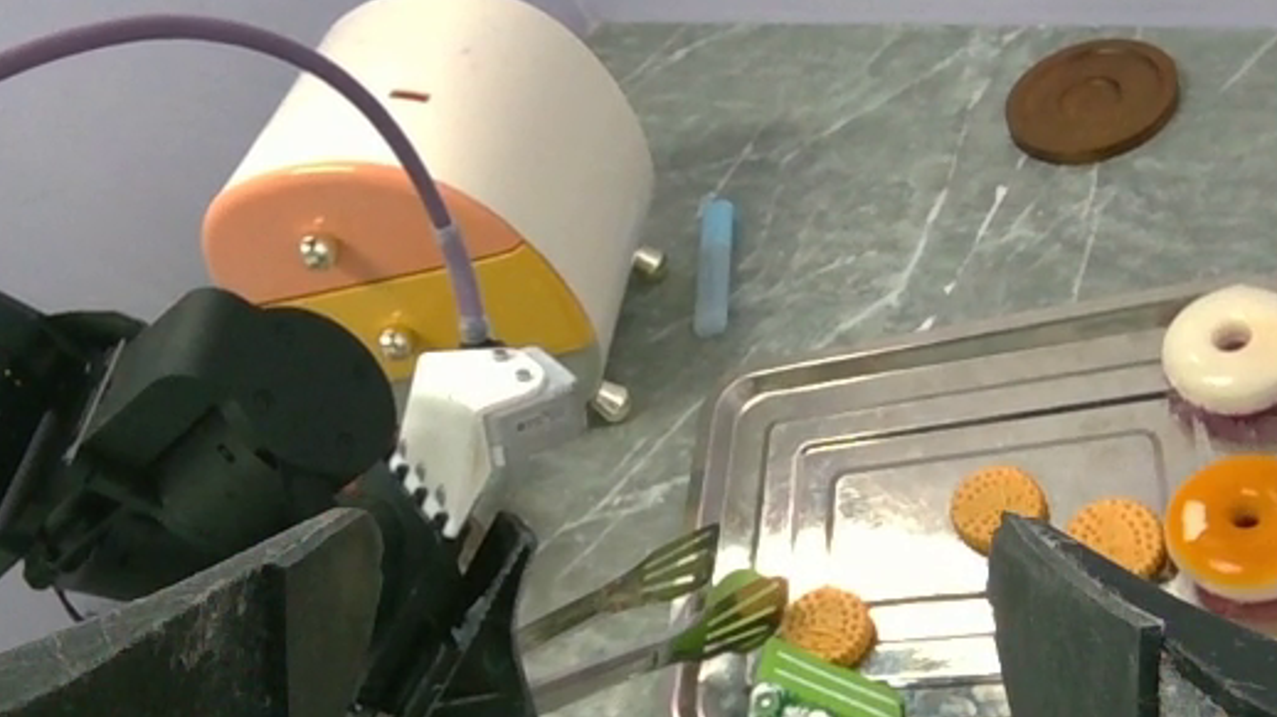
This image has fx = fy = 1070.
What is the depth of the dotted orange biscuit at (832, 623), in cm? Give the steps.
Actual size ≈ 4.7 cm
Edge pixels: (793, 604), (874, 645)
Apparent size = √((874 - 793)² + (645 - 604)²) = 91 px
Distance from the camera = focal length · actual size / apparent size = 1070 · 4.7 / 91 = 55.3 cm
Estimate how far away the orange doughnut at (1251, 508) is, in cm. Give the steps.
Actual size ≈ 6.8 cm
Edge pixels: (1251, 454), (1251, 599)
Apparent size = 599 - 454 = 145 px
Distance from the camera = focal length · actual size / apparent size = 1070 · 6.8 / 145 = 50.2 cm
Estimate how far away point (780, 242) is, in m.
0.758
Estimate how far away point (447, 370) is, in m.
0.401
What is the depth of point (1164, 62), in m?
0.694
